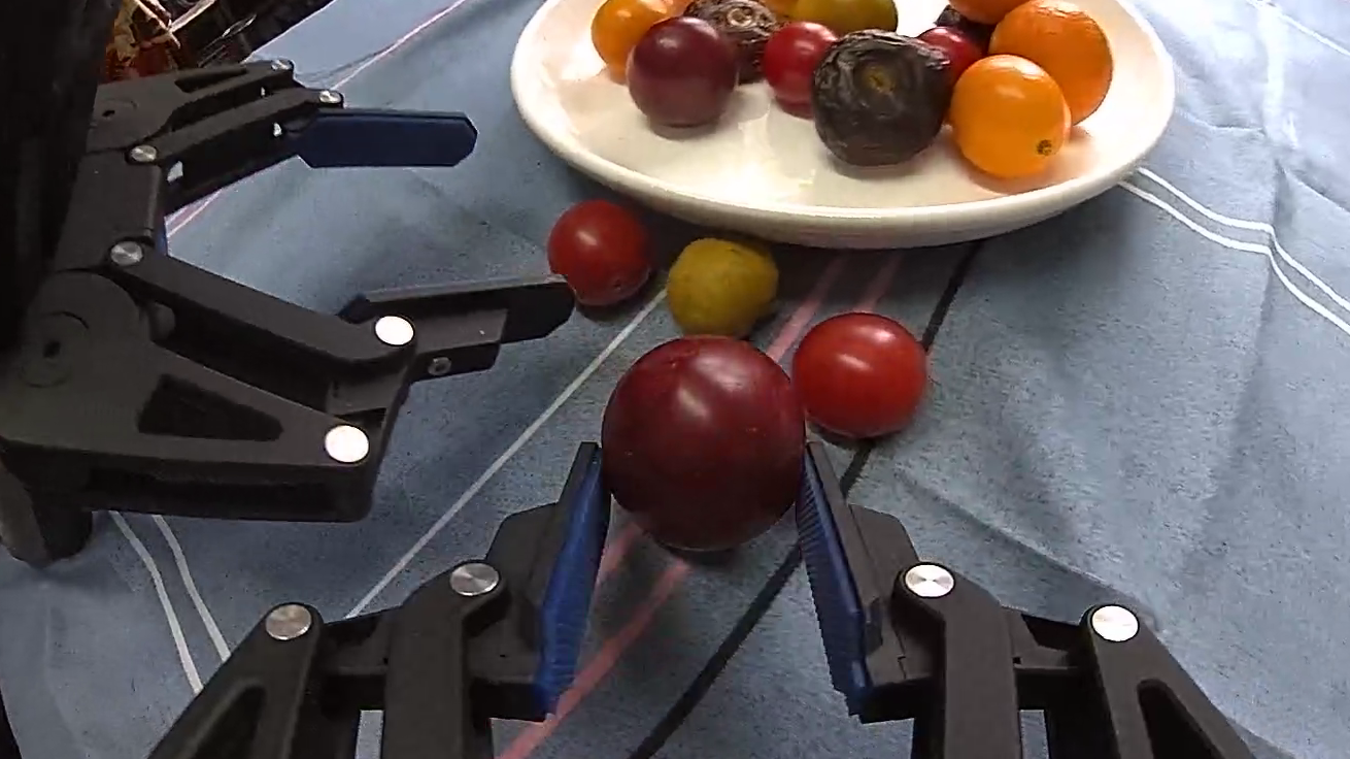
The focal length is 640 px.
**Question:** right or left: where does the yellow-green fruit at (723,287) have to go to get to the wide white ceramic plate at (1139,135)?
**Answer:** right

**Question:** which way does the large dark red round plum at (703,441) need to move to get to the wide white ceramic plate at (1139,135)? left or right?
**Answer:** right

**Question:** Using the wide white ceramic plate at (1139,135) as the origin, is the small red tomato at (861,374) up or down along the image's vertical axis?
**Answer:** down

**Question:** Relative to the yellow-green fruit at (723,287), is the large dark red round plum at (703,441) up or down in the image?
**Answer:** down

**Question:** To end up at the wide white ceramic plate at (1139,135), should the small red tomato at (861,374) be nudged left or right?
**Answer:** right

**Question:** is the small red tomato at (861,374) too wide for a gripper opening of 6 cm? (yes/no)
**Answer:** no

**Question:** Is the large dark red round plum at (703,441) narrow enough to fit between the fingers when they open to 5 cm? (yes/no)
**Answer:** yes

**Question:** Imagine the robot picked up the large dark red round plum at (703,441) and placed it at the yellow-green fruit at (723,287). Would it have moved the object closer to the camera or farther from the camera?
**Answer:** farther

